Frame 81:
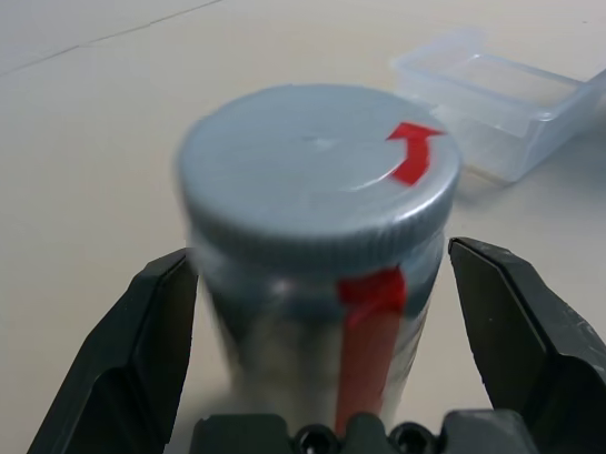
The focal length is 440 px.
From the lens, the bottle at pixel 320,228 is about 2.7 in away.
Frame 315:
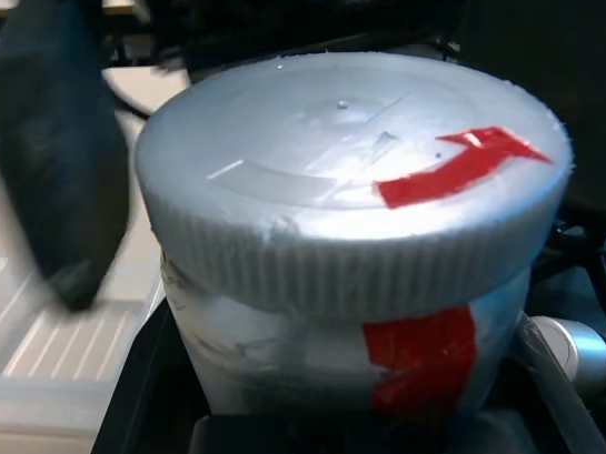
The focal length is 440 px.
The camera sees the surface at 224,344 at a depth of 2.5 in.
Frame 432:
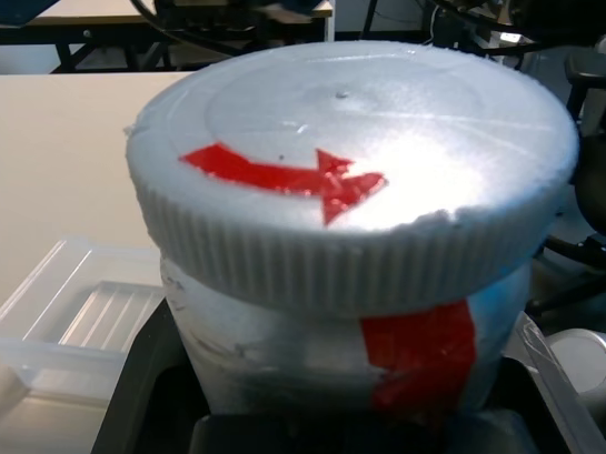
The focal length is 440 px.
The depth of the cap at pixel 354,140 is 2.5 in.
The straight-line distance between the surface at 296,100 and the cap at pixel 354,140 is 0.6 in.
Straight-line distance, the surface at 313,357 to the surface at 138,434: 1.3 in.
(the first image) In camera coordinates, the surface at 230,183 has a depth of 3.0 in.
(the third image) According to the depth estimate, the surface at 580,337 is 13.1 in from the camera.
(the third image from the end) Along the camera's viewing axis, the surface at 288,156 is 3.2 in out.
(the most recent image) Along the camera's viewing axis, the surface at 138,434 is 2.7 in out.
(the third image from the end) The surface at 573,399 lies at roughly 3.0 in from the camera.
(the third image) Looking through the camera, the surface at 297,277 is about 2.1 in away.
